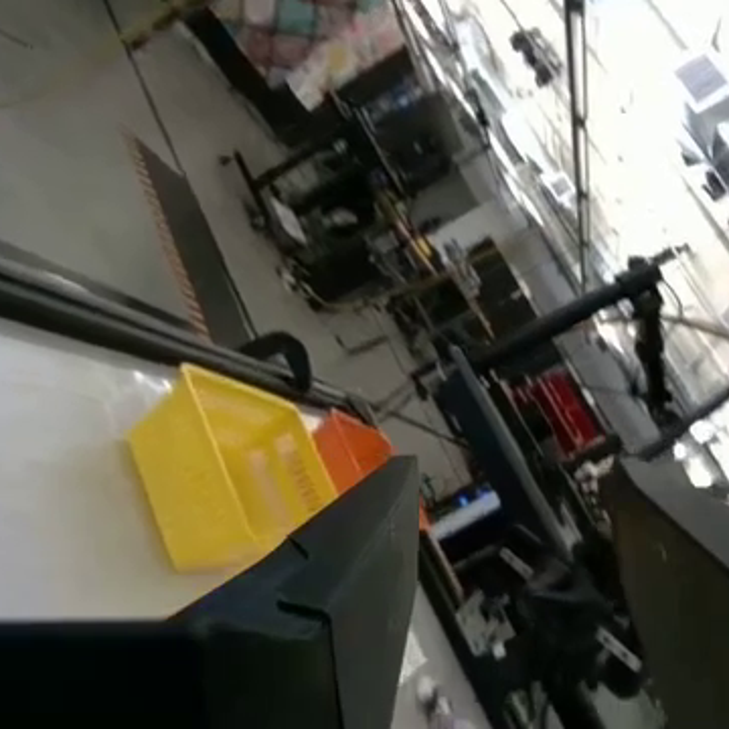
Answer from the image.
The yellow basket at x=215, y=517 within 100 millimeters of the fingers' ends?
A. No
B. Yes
A.
